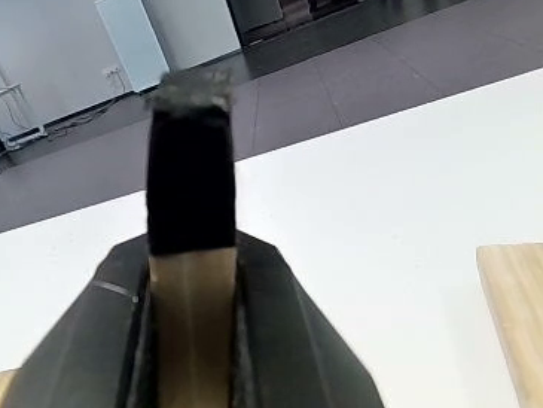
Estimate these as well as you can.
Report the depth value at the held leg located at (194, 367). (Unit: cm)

7.1 cm

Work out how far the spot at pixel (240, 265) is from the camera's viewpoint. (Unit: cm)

7.6 cm

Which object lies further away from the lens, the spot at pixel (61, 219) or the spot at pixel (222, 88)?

the spot at pixel (61, 219)

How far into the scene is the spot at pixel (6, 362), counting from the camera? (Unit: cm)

25.9 cm

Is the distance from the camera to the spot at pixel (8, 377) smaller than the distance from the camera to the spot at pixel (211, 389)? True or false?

false

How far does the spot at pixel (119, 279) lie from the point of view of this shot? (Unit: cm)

6.9 cm

